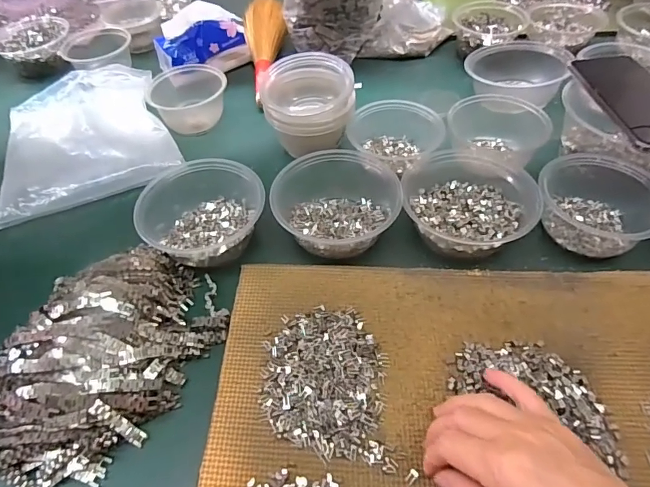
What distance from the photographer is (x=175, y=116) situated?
0.61m

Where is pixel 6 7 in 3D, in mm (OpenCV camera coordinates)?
(-711, -527, 901)

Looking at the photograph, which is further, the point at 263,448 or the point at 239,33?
the point at 239,33

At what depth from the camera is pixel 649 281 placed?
17.74 inches

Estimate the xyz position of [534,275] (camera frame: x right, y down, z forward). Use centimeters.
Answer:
(20.7, 2.9, 46.5)

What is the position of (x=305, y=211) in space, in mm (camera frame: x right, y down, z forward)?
(-24, -39, 507)

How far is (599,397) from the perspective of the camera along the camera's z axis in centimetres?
38.7

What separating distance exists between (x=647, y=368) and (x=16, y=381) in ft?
1.73

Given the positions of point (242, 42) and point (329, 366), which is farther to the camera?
point (242, 42)

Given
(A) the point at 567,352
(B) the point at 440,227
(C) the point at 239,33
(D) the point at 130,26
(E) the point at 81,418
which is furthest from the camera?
(D) the point at 130,26

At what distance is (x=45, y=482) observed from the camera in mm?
355

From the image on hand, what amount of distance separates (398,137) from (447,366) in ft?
1.02

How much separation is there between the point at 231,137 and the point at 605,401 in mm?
537

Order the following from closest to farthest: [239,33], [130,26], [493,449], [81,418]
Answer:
1. [493,449]
2. [81,418]
3. [239,33]
4. [130,26]

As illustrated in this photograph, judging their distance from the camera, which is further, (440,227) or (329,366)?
(440,227)

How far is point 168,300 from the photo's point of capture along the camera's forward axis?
435 mm

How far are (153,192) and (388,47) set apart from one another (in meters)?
0.48

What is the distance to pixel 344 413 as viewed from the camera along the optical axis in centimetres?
37.5

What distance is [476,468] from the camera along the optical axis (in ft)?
0.96

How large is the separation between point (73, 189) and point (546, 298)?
552 millimetres

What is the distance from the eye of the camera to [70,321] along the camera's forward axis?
389 millimetres

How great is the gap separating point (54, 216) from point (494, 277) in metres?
0.52

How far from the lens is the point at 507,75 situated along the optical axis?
66.4 centimetres
